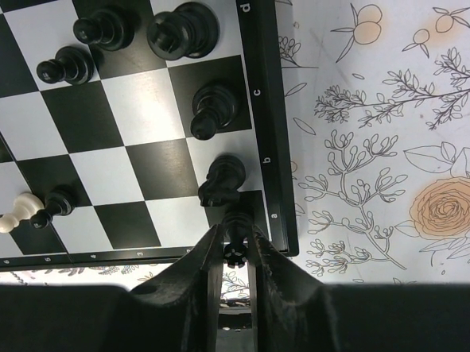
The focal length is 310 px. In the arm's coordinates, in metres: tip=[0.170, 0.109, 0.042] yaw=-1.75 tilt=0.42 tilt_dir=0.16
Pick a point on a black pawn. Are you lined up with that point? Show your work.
Black pawn: pixel (71, 67)
Where the gripper would land: (233, 234)
Offset right in the image ≈ -0.065 m
Offset up in the image ≈ 0.075 m
Image right, in the arm's axes = (cos(yaw), sin(yaw)) = (cos(-1.75), sin(-1.75)) = (-0.178, -0.984)
Image up, in the arm's axes = (-sin(yaw), cos(yaw)) = (0.984, -0.178)
Move = offset right · image right + offset up · image up = -0.065 · (-0.178, -0.984) + 0.075 · (0.984, -0.178) = (0.085, 0.051) m
New position = tip + move = (0.170, 0.109) + (0.085, 0.051) = (0.255, 0.160) m
Distance to move = √(0.085² + 0.051²) = 0.099 m
Lined up (within 0.02 m)? 0.099 ≥ 0.02, so no
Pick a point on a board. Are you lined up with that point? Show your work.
Board: pixel (110, 138)
Where the gripper would land: (233, 234)
Offset right in the image ≈ -0.061 m
Offset up in the image ≈ 0.041 m
Image right, in the arm's axes = (cos(yaw), sin(yaw)) = (cos(-1.75), sin(-1.75)) = (-0.178, -0.984)
Image up, in the arm's axes = (-sin(yaw), cos(yaw)) = (0.984, -0.178)
Move = offset right · image right + offset up · image up = -0.061 · (-0.178, -0.984) + 0.041 · (0.984, -0.178) = (0.051, 0.053) m
New position = tip + move = (0.170, 0.109) + (0.051, 0.053) = (0.221, 0.162) m
Distance to move = √(0.051² + 0.053²) = 0.074 m
Lined up (within 0.02 m)? 0.074 ≥ 0.02, so no
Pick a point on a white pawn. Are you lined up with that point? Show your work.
White pawn: pixel (28, 204)
Where the gripper would land: (233, 234)
Offset right in the image ≈ -0.115 m
Offset up in the image ≈ 0.003 m
Image right, in the arm's axes = (cos(yaw), sin(yaw)) = (cos(-1.75), sin(-1.75)) = (-0.178, -0.984)
Image up, in the arm's axes = (-sin(yaw), cos(yaw)) = (0.984, -0.178)
Move = offset right · image right + offset up · image up = -0.115 · (-0.178, -0.984) + 0.003 · (0.984, -0.178) = (0.023, 0.113) m
New position = tip + move = (0.170, 0.109) + (0.023, 0.113) = (0.193, 0.222) m
Distance to move = √(0.023² + 0.113²) = 0.115 m
Lined up (within 0.02 m)? 0.115 ≥ 0.02, so no
